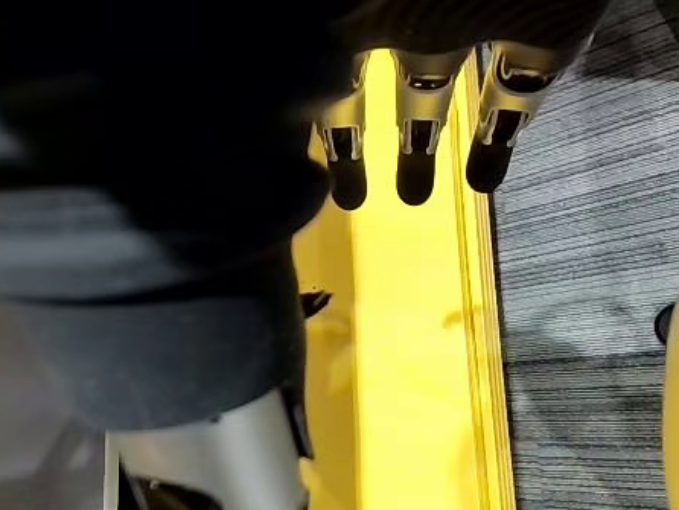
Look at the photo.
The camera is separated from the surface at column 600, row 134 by 565 mm.
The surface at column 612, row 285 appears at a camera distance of 539 mm.
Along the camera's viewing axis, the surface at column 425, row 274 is 458 mm out.
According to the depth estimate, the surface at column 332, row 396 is 474 mm from the camera.
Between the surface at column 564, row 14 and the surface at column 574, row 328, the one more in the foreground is the surface at column 564, row 14.
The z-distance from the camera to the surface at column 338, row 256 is 496 mm.
